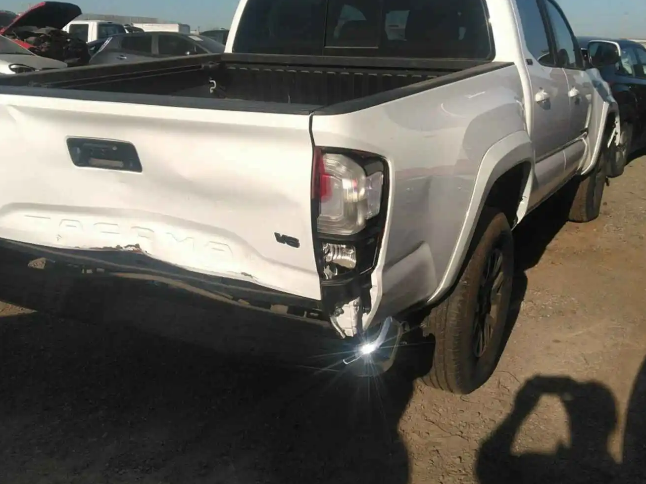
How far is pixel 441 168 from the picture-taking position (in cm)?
246

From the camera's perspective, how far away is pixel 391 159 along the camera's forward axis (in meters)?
2.13

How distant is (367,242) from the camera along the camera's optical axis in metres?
2.08

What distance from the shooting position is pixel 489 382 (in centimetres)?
342

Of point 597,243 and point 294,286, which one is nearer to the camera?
point 294,286

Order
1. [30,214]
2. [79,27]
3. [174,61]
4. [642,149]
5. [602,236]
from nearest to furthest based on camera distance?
[30,214]
[174,61]
[602,236]
[642,149]
[79,27]

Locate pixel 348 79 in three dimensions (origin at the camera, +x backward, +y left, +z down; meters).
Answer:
(-3.95, -0.15, -0.98)

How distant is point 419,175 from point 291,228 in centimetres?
53

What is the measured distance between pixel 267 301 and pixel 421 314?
0.81m

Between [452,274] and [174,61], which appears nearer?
[452,274]

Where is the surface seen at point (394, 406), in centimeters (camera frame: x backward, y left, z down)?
(-318, -34, 79)

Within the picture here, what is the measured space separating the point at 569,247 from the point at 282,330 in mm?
3980

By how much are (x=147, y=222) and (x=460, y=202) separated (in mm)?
1214

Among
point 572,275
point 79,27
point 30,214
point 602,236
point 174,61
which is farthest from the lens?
point 79,27

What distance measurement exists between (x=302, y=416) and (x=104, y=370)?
43.8 inches

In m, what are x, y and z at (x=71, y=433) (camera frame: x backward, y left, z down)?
(-2.91, 1.11, 0.84)

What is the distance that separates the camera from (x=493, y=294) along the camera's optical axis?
343 centimetres

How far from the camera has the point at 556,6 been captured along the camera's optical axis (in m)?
4.91

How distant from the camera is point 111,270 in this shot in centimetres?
252

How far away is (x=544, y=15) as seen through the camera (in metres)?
4.47

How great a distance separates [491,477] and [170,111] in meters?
1.91

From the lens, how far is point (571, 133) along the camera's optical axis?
15.4ft

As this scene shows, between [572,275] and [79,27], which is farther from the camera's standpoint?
[79,27]
